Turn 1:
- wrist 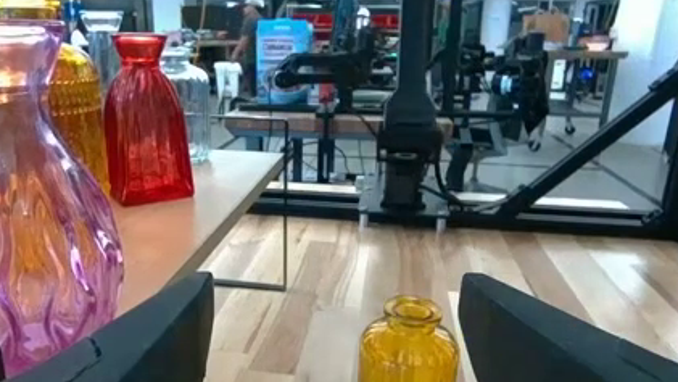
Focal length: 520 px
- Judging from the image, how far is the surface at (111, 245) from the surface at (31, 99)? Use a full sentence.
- The direct distance between the surface at (111, 245) and the surface at (31, 99) works out to 5.4 cm.
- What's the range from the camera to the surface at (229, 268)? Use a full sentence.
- The surface at (229, 268) lies at roughly 59.8 cm from the camera.
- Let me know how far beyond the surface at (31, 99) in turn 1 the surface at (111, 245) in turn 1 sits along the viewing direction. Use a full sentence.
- The extra depth of the surface at (111, 245) in turn 1 over the surface at (31, 99) in turn 1 is 2.6 cm.
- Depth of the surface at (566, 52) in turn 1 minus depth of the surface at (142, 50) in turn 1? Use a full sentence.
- Measured from the camera, the surface at (566, 52) in turn 1 sits behind the surface at (142, 50) in turn 1 by 472.6 cm.
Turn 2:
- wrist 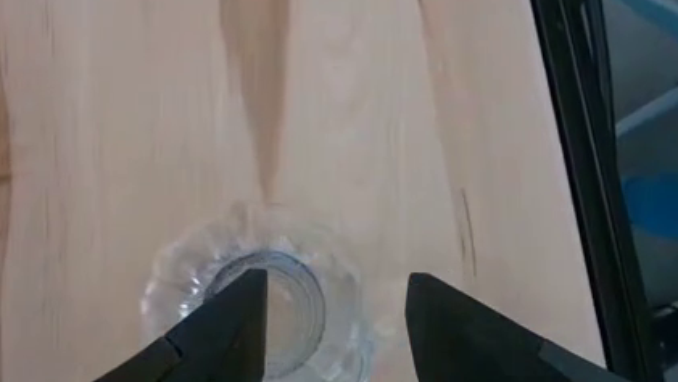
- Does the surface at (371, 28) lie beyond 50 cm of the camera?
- no
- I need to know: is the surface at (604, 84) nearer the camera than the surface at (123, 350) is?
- no
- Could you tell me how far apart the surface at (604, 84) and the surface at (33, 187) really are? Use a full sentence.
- A string stretched from the surface at (604, 84) to the surface at (33, 187) would measure 23.8 cm.
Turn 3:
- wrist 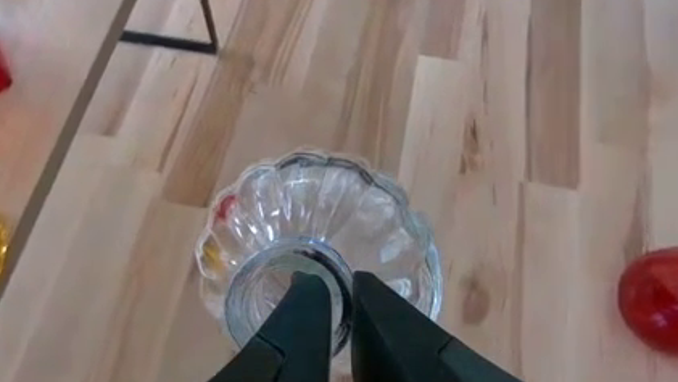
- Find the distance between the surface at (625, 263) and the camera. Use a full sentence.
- The depth of the surface at (625, 263) is 37.8 cm.
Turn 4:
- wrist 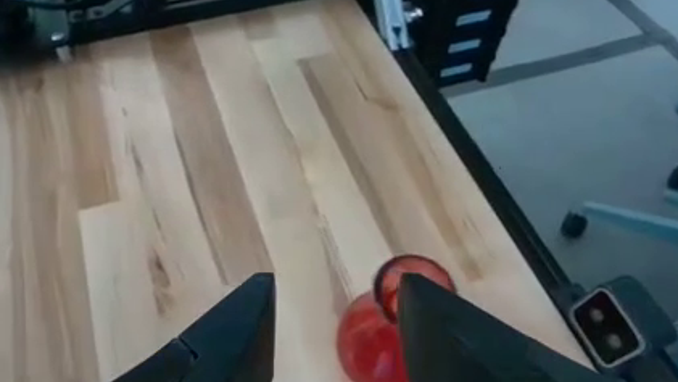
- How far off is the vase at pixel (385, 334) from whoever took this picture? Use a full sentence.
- The vase at pixel (385, 334) lies at roughly 30.2 cm from the camera.
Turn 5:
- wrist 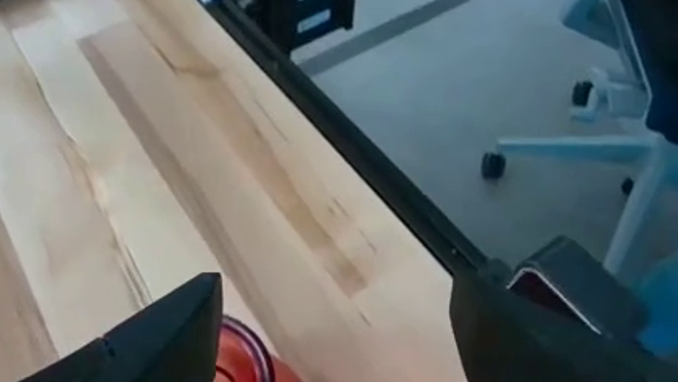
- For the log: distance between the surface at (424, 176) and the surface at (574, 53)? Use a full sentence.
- The straight-line distance between the surface at (424, 176) and the surface at (574, 53) is 70.8 cm.
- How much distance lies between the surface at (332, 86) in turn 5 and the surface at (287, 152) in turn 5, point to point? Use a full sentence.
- The distance of the surface at (332, 86) in turn 5 from the surface at (287, 152) in turn 5 is about 128.8 cm.
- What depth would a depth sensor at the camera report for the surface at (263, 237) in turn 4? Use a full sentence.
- The photo places the surface at (263, 237) in turn 4 at a depth of 40.2 cm.
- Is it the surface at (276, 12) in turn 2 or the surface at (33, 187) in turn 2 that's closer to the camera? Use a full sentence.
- When the surface at (276, 12) in turn 2 and the surface at (33, 187) in turn 2 are compared by distance to the camera, the closer is the surface at (33, 187) in turn 2.
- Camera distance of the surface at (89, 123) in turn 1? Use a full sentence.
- From where the picture was taken, the surface at (89, 123) in turn 1 is about 26.8 cm away.
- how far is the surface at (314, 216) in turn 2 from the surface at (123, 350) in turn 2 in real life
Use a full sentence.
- A string stretched from the surface at (123, 350) in turn 2 to the surface at (314, 216) in turn 2 would measure 8.3 cm.
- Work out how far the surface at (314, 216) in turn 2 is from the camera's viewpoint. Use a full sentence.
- The surface at (314, 216) in turn 2 appears at a camera distance of 19.8 cm.
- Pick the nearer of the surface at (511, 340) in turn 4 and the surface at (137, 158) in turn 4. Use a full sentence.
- From the camera's viewpoint, the closer of the surface at (511, 340) in turn 4 and the surface at (137, 158) in turn 4 is the surface at (511, 340) in turn 4.
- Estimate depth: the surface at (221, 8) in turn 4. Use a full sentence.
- Looking through the camera, the surface at (221, 8) in turn 4 is about 55.1 cm away.
